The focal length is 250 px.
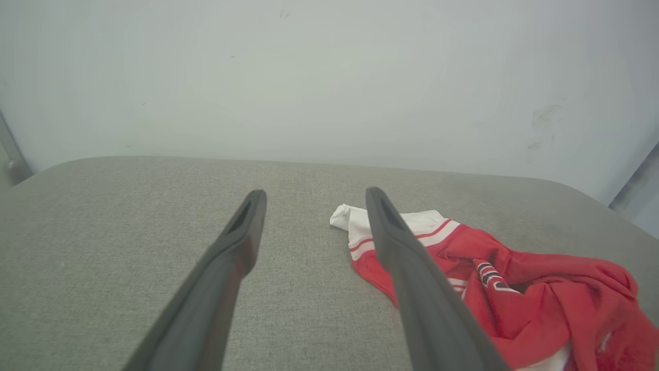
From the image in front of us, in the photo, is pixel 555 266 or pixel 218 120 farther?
pixel 218 120

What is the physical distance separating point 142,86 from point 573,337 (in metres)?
0.76

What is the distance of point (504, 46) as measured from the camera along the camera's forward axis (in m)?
0.59

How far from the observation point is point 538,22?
57.3 centimetres

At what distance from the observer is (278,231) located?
0.993 ft

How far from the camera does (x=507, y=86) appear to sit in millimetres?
644

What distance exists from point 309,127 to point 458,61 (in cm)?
39.6

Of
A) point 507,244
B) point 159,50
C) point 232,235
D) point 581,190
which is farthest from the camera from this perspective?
point 581,190

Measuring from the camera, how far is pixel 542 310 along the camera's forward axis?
7.08 inches

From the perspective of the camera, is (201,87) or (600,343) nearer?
(600,343)

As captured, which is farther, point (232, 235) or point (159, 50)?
point (159, 50)

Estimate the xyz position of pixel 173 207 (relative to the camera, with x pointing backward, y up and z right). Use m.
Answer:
(-0.323, -0.039, -0.200)

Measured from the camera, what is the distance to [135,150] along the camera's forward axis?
616 mm

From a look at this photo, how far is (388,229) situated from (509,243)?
34.9cm

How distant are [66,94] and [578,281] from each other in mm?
898

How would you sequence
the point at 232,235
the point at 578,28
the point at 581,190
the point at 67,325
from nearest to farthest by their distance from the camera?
1. the point at 232,235
2. the point at 67,325
3. the point at 578,28
4. the point at 581,190

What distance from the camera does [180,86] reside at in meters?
0.56

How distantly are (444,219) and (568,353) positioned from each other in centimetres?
17.0

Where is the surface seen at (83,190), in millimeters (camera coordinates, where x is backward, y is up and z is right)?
(-340, -18, -345)

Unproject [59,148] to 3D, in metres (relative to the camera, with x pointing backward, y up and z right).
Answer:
(-0.592, 0.073, -0.668)

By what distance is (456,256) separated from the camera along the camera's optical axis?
268 mm

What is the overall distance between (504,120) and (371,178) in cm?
50.1

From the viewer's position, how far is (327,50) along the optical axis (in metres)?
0.56
